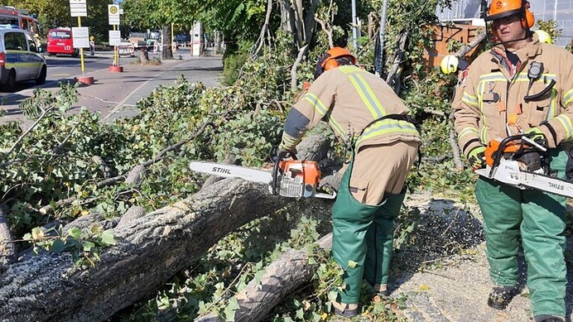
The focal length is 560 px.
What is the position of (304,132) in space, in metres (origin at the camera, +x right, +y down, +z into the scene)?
(0.11, -0.18, 3.50)

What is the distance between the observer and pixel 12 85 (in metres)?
14.0

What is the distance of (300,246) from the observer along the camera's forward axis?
4010mm

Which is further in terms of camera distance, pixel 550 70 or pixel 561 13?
pixel 561 13

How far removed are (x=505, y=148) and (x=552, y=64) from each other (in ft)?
1.86

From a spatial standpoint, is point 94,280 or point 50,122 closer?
point 94,280

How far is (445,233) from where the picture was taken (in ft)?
15.3

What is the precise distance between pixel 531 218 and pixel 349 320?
1.26m

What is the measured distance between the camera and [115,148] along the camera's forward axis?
5179mm

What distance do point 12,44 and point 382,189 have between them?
13.6 m

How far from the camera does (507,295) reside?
3.73 meters

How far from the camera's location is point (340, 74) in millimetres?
3458

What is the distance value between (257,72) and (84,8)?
11074mm

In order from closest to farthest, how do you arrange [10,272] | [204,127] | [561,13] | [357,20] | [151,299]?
[10,272] → [151,299] → [204,127] → [357,20] → [561,13]

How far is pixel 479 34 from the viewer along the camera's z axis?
31.2 ft

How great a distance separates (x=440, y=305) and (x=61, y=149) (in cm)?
313

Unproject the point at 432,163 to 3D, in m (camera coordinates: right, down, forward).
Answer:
(1.87, 0.03, 7.24)

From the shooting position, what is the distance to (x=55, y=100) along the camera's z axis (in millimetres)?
4910

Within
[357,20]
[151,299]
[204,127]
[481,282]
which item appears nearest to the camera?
[151,299]

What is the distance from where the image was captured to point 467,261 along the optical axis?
14.6 feet

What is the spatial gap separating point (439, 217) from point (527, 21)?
6.38 feet

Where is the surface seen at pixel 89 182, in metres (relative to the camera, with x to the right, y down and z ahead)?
(-1.57, 0.17, 4.39)

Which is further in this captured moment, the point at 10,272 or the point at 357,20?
the point at 357,20
